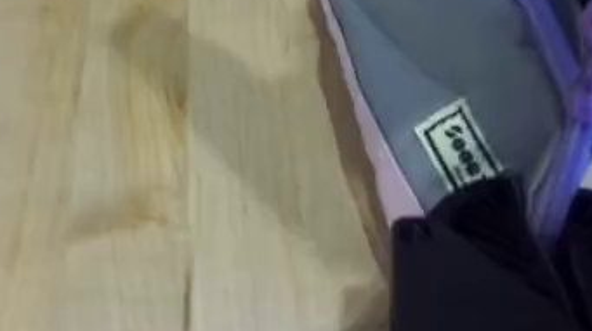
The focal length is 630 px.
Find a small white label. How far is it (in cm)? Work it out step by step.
Pixel: (452, 139)
Endpoints: (433, 161), (482, 135)
Size in the image = sqrt((482 - 433)**2 + (161 - 135)**2) = 55 px
Actual size ~ 1.8 cm
Distance from the camera = focal length * actual size / size in the image = 630 * 1.8 / 55 = 20.6 cm
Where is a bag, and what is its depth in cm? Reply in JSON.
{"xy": [483, 77], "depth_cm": 19.8}
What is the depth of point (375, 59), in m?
0.216
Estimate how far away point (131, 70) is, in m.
0.284
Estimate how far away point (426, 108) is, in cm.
20.6
